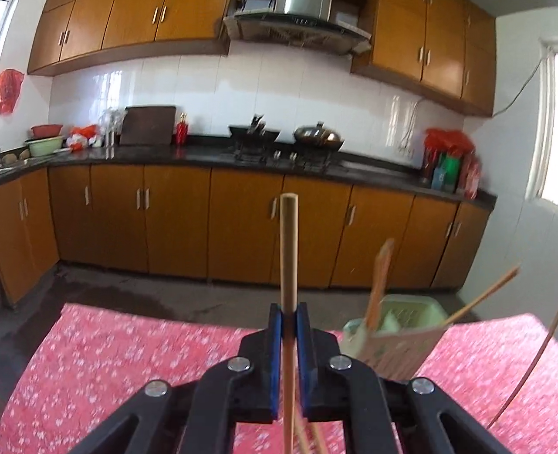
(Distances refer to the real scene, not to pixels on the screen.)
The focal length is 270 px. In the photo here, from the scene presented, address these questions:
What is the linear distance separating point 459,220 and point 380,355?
1670mm

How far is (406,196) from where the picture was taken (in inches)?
57.01

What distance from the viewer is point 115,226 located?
1383mm

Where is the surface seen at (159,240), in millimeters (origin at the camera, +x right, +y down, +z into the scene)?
(-692, 71, 1439)

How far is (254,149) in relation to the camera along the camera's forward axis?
1547mm

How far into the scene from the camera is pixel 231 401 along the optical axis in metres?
0.060

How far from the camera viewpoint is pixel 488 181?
155.7 cm

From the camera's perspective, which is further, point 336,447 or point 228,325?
point 228,325

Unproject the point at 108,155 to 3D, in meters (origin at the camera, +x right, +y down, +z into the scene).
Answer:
(-1.016, -0.440, 1.325)

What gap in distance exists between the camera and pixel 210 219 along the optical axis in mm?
1420

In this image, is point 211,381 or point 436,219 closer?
point 211,381

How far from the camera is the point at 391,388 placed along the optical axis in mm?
65

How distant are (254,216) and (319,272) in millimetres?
527

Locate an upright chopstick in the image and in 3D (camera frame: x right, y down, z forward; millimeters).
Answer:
(289,250), at (4, 9, 102)

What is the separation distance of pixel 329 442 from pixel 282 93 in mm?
1903

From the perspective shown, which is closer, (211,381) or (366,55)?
(211,381)

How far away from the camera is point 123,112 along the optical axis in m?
1.600

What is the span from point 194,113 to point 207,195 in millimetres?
770
